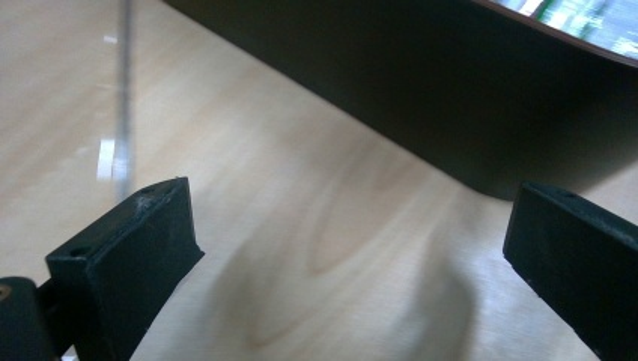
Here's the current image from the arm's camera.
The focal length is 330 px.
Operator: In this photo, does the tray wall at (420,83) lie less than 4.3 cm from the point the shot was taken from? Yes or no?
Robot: no
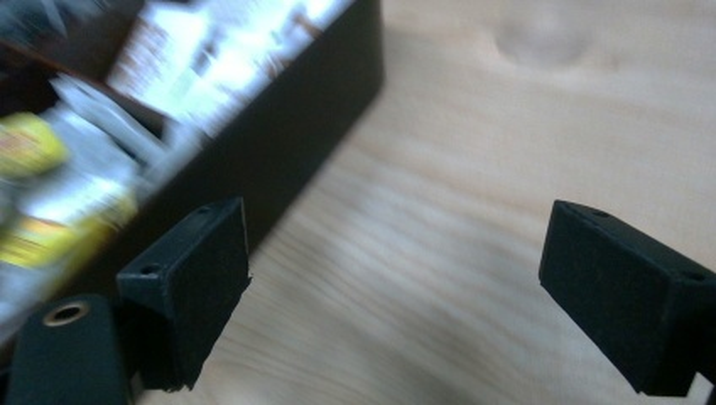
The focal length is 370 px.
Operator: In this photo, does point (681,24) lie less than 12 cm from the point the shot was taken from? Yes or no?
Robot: no
